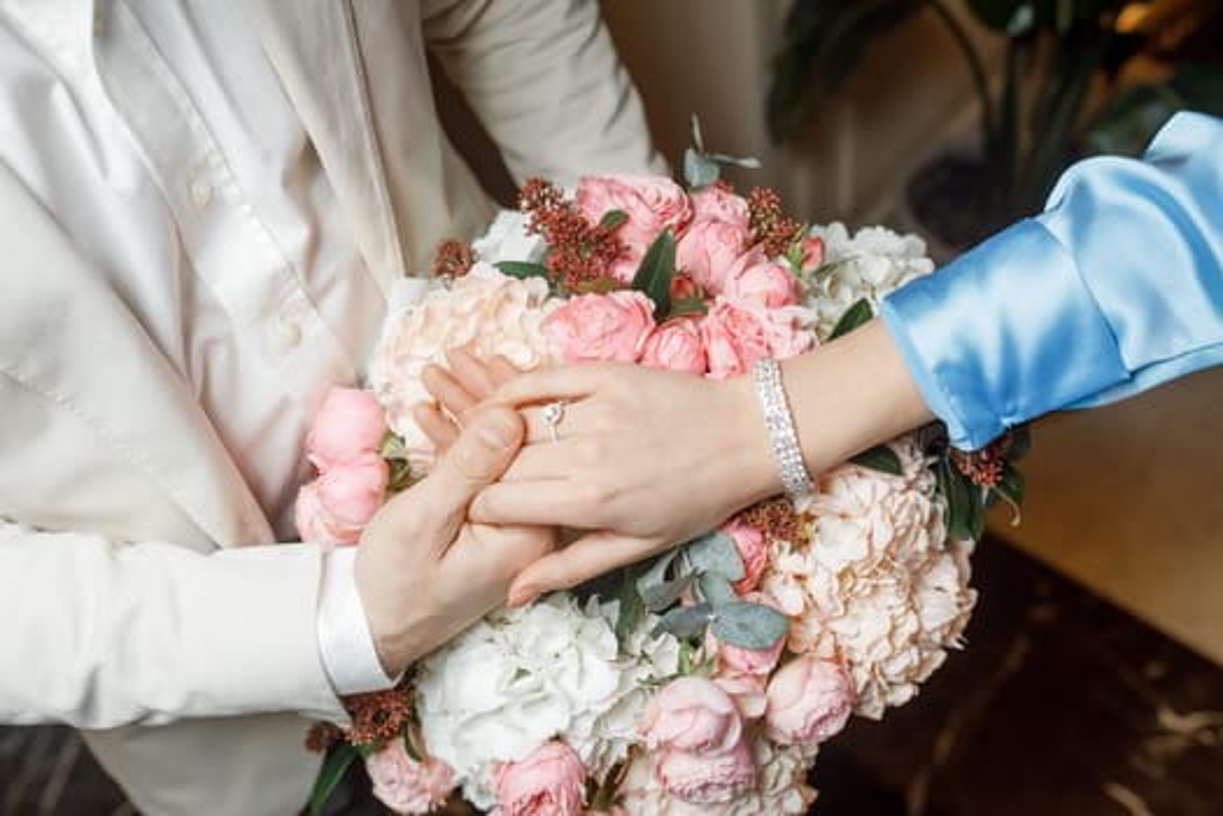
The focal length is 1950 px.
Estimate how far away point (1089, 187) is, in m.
0.798
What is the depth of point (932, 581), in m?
0.849
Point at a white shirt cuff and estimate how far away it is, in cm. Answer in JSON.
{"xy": [348, 630], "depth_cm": 82.2}
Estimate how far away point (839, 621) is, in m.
0.817
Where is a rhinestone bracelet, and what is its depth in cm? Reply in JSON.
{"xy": [781, 430], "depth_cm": 79.9}
